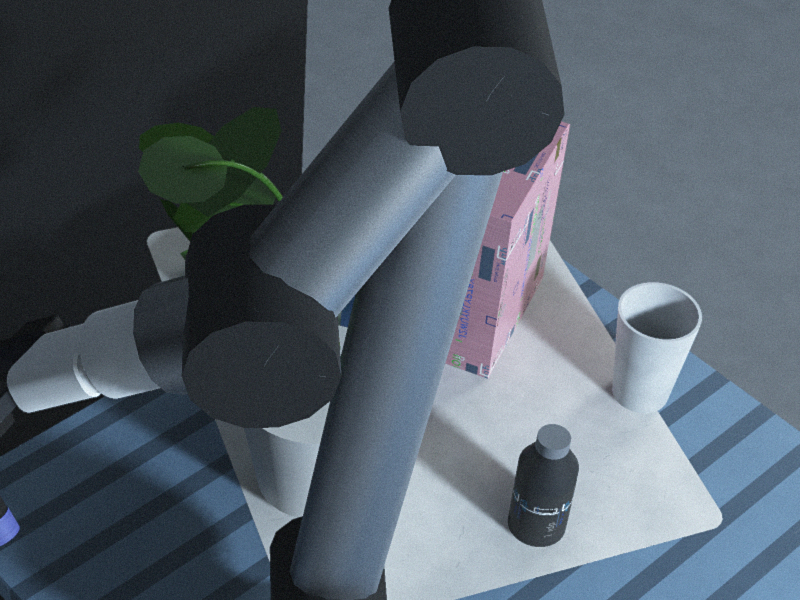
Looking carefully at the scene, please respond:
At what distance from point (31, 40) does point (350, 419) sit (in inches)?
28.84

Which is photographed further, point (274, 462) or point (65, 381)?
point (274, 462)

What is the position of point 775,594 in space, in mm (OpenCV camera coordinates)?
(340, 266, 1507)

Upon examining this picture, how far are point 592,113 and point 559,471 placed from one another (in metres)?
1.88

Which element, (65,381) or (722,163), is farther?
(722,163)

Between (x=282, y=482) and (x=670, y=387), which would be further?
(x=670, y=387)

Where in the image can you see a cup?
(647,357)

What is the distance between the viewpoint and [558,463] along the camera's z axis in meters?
1.46

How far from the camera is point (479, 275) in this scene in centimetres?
158.5

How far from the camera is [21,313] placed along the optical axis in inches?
75.63

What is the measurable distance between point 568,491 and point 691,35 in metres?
2.16

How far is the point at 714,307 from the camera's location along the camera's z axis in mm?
2888

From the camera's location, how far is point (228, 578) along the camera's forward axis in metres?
1.48

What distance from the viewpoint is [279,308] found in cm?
95.2

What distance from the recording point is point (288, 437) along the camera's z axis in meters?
1.43

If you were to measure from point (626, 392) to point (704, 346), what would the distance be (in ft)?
3.98

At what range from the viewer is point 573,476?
1475mm

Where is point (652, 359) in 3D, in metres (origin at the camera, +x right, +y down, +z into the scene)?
(0.241, 0.057, 1.587)
